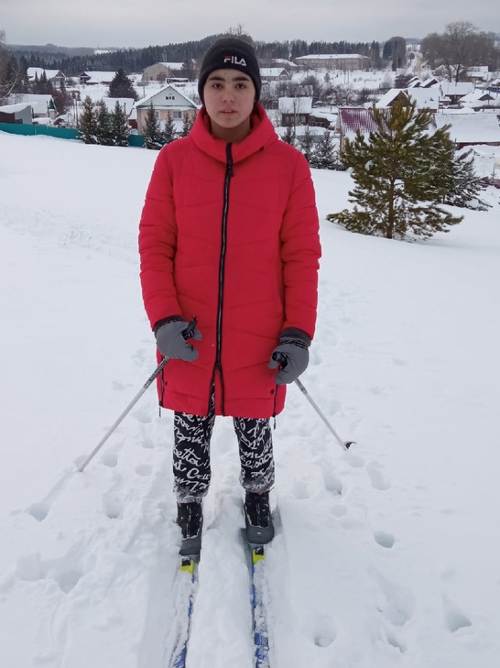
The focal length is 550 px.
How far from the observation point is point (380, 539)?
8.41ft

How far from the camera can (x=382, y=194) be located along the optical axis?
1384cm

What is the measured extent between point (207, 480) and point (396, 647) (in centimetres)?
98

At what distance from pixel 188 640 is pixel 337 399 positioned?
2.24 meters

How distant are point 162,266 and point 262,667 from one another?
1501 millimetres

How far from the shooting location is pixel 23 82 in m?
71.2

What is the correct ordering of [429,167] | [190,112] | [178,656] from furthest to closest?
[190,112] > [429,167] > [178,656]

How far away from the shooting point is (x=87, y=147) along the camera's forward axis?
2478cm

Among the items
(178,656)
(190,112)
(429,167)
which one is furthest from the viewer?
(190,112)

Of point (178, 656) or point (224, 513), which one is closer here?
point (178, 656)

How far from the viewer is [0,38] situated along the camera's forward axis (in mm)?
45073

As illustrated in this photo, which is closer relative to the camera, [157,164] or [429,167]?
[157,164]

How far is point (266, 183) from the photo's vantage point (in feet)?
6.75

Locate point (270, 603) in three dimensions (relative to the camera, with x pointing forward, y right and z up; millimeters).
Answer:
(2159, 83, -1090)

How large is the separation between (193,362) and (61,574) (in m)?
1.06

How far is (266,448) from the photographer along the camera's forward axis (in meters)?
2.40

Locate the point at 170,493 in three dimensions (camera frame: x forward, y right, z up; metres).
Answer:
(2.79, -0.41, -0.83)

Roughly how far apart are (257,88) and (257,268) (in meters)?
0.66

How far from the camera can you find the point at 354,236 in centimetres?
1258

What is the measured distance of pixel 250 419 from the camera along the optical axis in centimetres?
234

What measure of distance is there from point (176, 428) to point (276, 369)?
1.69ft

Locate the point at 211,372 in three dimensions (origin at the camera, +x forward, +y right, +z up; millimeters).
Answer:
(2170, -156, -155)

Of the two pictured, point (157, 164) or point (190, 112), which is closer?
point (157, 164)
